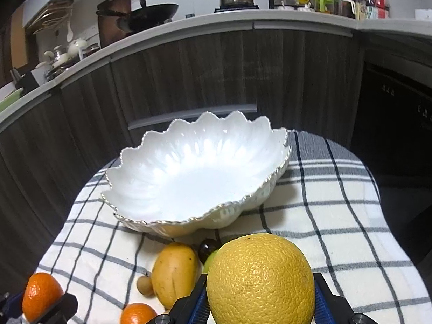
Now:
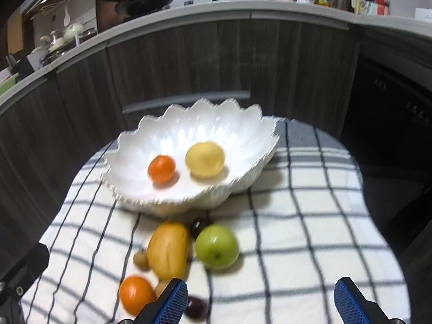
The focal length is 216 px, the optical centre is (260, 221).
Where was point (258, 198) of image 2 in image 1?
[272, 215]
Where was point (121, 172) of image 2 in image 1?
[124, 189]
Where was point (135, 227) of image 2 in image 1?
[139, 248]
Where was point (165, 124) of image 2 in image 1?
[169, 138]
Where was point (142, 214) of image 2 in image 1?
[146, 235]
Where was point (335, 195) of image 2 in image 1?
[352, 209]
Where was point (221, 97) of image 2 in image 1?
[227, 111]
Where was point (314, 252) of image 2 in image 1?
[335, 272]
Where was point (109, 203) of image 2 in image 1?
[112, 223]
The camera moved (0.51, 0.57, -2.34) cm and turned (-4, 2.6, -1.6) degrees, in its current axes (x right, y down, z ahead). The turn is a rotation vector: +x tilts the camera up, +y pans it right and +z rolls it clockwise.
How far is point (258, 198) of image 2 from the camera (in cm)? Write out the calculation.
In image 1: (272, 215)
Lens distortion: small
Corrected for the turn = (272, 215) rotated by (4, -2.6, 1.6) degrees = (263, 200)
Shift in x = 263 − 258 = 5 px, too small to triangulate
Estimated depth ≈ 30.8 cm
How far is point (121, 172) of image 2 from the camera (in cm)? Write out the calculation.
In image 1: (124, 189)
Lens distortion: too large to triangulate
Estimated depth ≈ 29.4 cm
